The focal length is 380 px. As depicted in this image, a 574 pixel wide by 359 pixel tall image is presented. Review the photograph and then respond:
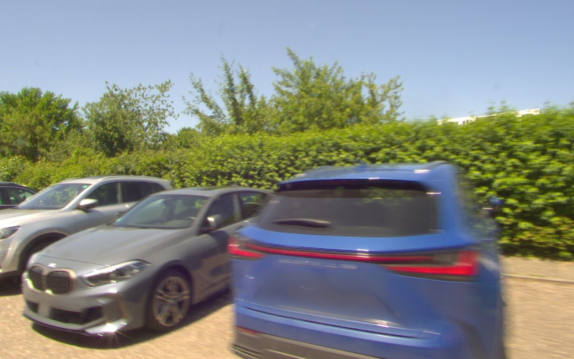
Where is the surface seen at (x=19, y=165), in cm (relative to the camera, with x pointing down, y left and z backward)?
(-62, 1207, -1617)

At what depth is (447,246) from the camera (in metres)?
2.07

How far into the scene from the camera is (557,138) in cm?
670

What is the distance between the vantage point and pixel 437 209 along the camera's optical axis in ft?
7.44

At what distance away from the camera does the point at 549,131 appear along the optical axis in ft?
22.0

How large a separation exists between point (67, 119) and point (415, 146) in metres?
36.4

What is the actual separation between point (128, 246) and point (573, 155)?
22.7 feet

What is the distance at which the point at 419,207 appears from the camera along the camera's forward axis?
2.29 m

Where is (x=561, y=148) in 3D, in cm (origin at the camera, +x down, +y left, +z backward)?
(-48, -450, -668)

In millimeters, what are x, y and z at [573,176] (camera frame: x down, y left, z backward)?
(-35, -4558, -6479)

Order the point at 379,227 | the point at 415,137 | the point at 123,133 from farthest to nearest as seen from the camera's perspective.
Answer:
the point at 123,133, the point at 415,137, the point at 379,227

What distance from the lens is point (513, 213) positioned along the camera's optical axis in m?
6.87

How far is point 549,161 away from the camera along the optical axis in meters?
6.74

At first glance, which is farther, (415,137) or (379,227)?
(415,137)

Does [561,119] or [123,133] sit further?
[123,133]

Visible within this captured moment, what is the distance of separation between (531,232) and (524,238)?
0.71 feet

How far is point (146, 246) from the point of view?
12.4 ft

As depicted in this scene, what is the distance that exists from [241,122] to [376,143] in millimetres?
5509

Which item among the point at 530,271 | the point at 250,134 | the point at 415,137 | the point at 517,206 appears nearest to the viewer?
the point at 530,271

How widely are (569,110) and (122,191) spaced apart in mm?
8181

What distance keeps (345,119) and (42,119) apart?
20345 millimetres

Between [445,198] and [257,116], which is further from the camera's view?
[257,116]

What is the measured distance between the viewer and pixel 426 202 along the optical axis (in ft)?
7.63
